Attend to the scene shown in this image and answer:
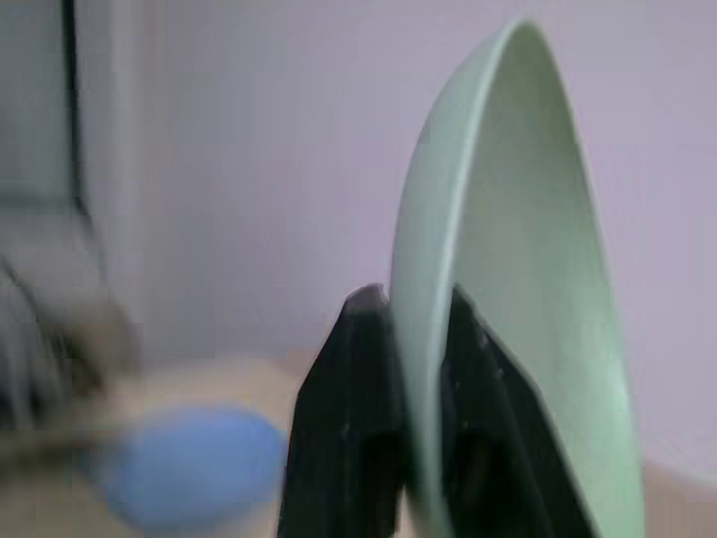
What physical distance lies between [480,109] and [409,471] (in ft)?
0.185

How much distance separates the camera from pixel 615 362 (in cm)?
19.7

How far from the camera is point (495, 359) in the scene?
0.066 metres

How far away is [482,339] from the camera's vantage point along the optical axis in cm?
6.7

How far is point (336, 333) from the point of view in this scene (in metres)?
0.070

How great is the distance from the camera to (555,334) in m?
0.184

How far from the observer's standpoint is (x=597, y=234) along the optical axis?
7.54 inches

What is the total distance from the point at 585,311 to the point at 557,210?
0.049 metres

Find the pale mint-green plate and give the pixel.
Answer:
[504,302]

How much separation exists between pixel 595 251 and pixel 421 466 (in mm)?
163

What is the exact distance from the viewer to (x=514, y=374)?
2.59 inches

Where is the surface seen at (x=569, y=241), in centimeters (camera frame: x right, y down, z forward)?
(9.1, -1.1, 18.5)

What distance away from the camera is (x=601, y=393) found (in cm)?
19.0

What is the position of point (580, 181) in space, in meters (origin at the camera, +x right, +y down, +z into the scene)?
(0.092, -0.035, 0.177)
